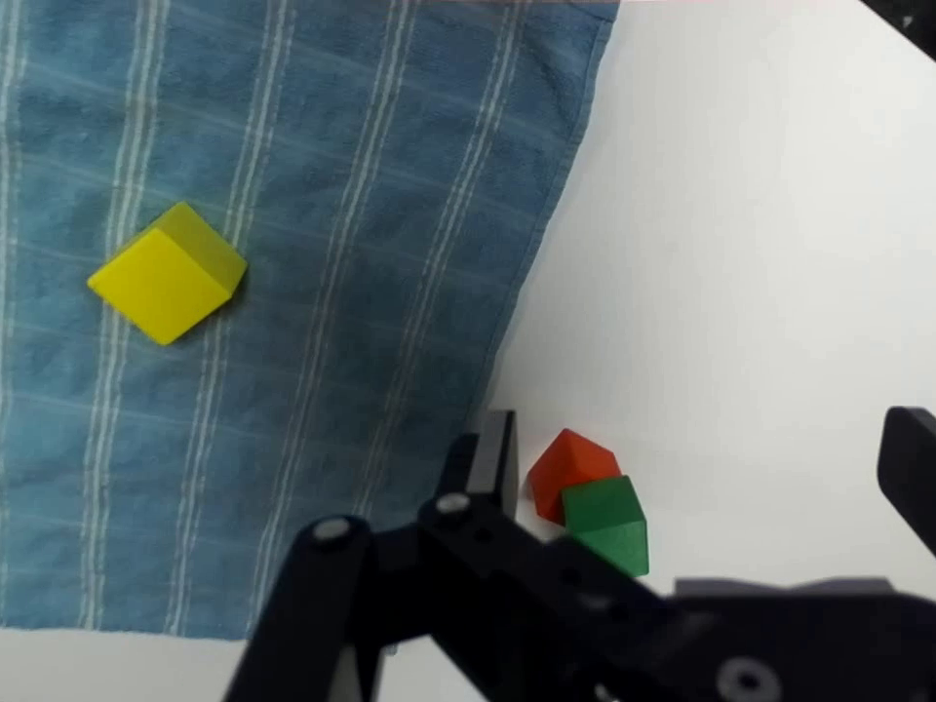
Prompt: Swinging the camera left or right: which one points it more away from the yellow block at 166,279?
Response: Right

Prompt: If I pad the canvas so the yellow block at 166,279 ends up centred, which side needs no padding, right or left?
Response: Right

